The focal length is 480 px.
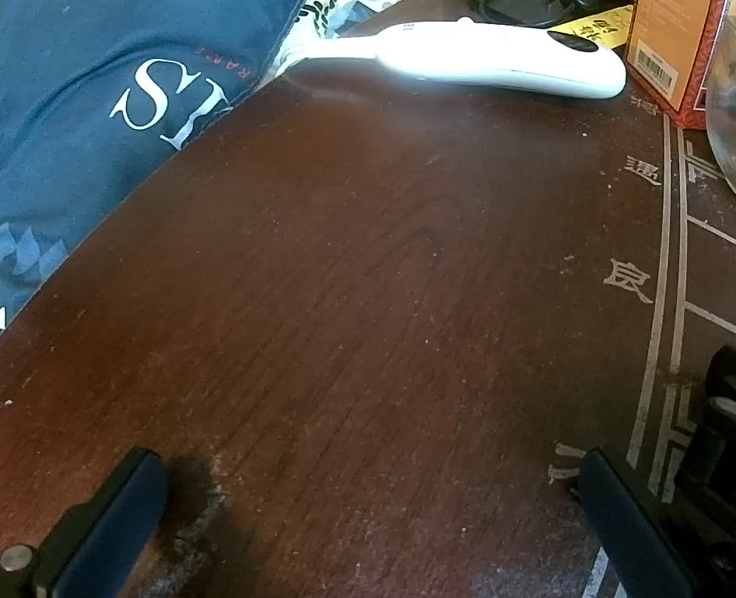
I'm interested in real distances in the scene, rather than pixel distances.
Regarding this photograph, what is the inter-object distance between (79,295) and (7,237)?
4.44 inches

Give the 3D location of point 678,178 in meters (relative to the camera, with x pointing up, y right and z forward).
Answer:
(0.062, 0.152, 0.195)

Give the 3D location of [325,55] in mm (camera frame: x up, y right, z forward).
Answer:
(134, -23, 240)

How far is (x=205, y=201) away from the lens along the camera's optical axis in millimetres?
181

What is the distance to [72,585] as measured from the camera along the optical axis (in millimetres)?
61

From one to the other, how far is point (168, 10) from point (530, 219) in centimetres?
22.6

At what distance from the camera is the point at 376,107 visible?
22.1 centimetres

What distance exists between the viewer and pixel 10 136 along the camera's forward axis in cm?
22.3

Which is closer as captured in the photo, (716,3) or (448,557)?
(448,557)

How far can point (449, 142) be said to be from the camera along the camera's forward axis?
0.20 metres

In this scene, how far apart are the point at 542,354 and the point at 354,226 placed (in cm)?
7.8

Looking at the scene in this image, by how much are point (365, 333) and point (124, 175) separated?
0.523 ft

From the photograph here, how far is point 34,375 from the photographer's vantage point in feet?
0.43

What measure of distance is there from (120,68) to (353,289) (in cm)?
19.2

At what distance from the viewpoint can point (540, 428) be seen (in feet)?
0.40

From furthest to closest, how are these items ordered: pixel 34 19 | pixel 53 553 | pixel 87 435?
pixel 34 19 → pixel 87 435 → pixel 53 553

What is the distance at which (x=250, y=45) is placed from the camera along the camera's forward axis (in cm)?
24.5

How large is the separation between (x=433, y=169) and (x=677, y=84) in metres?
0.17

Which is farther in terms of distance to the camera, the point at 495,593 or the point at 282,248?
the point at 282,248

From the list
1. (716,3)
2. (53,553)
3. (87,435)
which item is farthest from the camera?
(716,3)

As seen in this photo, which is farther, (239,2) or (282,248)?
(239,2)

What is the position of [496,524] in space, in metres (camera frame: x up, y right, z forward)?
(-0.056, 0.032, 0.107)

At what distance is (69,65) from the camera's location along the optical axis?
0.719 ft
